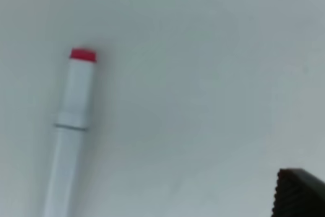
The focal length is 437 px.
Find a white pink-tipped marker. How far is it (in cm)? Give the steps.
Location: (73, 133)
Opposite edges: (54, 147), (80, 151)
Span in the image = √((80 - 54)² + (151 - 147)²) = 26 px
True span ≈ 1.2 cm
Distance = focal length × true span / span in the image = 437 × 1.2 / 26 = 20.2 cm
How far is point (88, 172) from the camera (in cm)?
21.1
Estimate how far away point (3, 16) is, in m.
0.21
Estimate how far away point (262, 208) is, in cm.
21.6
